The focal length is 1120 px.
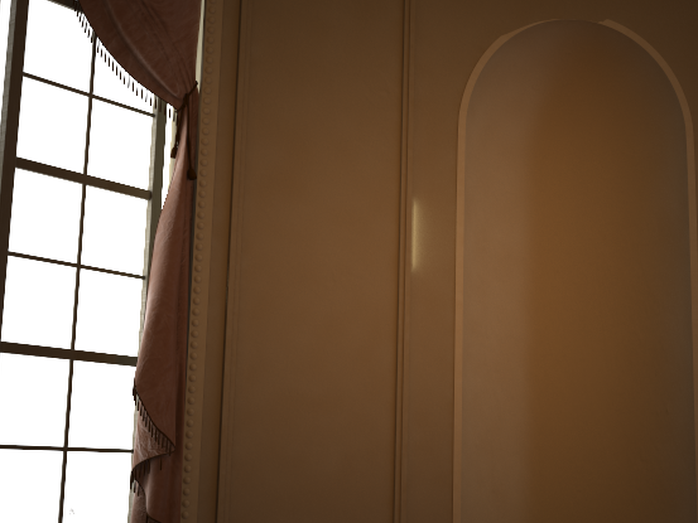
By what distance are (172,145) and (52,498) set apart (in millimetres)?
1373

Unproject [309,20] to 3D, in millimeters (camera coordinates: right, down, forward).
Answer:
(-148, -928, 4345)

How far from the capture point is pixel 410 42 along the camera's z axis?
4.43 metres

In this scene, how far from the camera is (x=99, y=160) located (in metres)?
4.08

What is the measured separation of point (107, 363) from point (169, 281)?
40 cm

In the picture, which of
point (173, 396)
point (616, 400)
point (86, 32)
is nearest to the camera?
point (173, 396)

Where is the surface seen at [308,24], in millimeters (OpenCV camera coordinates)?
(-153, -912, 4341)

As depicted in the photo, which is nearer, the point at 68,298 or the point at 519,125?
the point at 68,298

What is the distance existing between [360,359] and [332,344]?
120mm

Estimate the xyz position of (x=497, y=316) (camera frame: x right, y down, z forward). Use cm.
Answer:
(63, 23, 469)

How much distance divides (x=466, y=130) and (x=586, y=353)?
42.6 inches

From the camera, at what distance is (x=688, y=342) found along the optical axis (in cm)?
433

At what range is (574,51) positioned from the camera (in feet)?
15.5

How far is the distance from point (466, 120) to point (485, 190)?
338 millimetres

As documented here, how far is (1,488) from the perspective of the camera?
366 cm

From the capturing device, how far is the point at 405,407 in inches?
164

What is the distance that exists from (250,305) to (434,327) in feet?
2.33

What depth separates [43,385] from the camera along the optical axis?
381 centimetres

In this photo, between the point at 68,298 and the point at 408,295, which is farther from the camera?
the point at 408,295

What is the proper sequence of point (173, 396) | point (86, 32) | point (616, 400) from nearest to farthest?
point (173, 396), point (86, 32), point (616, 400)

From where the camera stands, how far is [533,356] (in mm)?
4730

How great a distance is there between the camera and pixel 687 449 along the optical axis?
4.28 metres

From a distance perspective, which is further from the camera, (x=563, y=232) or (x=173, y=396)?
(x=563, y=232)
